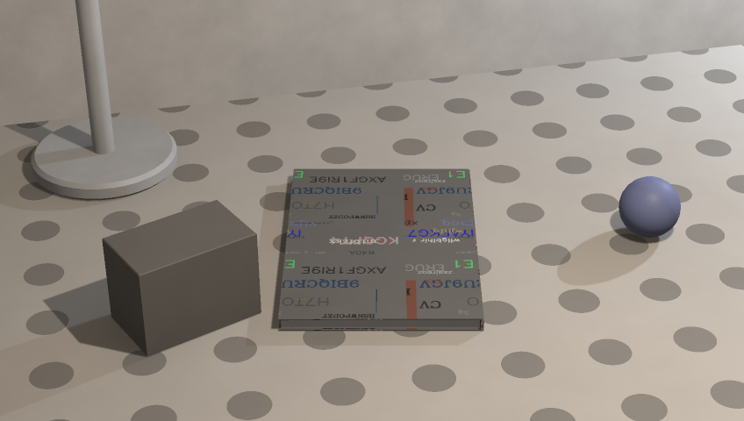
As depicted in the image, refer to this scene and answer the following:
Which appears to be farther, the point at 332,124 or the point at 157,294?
the point at 332,124

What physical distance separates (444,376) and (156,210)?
283mm

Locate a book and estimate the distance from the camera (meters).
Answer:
[381,252], 1.016 meters

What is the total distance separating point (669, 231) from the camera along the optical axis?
105.5cm

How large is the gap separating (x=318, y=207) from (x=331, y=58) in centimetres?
52.7

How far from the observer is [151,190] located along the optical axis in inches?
43.59

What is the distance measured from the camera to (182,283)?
0.92 m

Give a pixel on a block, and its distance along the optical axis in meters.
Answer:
(182, 276), 0.921 meters

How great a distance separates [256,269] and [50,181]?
22.6 centimetres

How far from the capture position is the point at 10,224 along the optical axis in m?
1.07

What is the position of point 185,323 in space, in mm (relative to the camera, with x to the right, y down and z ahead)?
(-118, 71, 938)

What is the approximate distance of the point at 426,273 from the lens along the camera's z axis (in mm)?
994

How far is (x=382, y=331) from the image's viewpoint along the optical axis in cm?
95.5

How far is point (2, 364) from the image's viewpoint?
92.8cm

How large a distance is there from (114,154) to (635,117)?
0.42 m

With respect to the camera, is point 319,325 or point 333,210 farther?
point 333,210

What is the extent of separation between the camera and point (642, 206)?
102.2cm

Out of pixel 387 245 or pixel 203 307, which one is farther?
pixel 387 245

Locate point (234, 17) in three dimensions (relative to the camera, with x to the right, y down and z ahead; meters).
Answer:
(-0.140, -0.197, 1.521)
